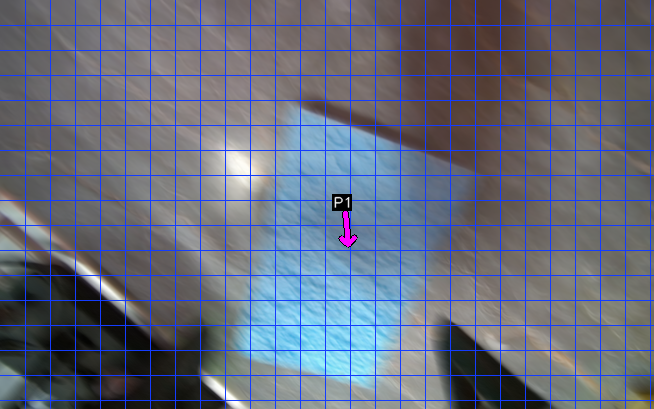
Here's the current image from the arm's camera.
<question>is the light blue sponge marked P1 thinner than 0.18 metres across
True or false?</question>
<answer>True</answer>
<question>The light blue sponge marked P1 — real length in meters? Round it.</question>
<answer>0.12 metres</answer>
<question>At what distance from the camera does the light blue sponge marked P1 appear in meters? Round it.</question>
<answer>0.10 metres</answer>
